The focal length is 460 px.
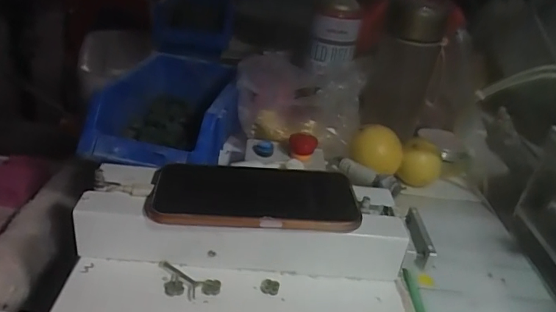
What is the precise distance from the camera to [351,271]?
0.373m

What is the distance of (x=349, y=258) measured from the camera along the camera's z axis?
1.205 ft

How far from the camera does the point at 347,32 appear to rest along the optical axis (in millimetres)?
530

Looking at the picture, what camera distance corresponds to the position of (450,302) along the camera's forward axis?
35.4 centimetres

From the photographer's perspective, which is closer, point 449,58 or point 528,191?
point 528,191

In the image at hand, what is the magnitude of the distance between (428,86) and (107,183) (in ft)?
1.160

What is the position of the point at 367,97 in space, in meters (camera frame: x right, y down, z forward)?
(0.103, -0.067, 0.529)

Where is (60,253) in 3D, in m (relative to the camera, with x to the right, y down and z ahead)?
(-0.231, 0.104, 0.490)

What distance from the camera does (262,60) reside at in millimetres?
559

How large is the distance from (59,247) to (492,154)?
559mm

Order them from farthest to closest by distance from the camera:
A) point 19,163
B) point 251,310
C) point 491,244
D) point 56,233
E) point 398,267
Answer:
point 19,163 > point 56,233 > point 491,244 > point 398,267 > point 251,310

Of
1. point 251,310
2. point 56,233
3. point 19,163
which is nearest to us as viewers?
point 251,310

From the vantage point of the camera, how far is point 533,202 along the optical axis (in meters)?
0.455

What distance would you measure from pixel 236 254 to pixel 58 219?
254mm

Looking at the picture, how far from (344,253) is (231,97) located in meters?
0.212

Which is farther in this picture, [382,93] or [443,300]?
[382,93]

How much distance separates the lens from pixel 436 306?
13.82 inches

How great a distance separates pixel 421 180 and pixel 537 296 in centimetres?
17.5

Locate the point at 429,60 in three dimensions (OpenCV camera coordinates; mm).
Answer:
(164, -104, 502)

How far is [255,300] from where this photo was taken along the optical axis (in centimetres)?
34.5

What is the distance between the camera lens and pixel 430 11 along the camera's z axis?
1.565ft

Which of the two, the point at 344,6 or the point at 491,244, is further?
the point at 344,6

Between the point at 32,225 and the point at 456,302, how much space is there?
421 millimetres
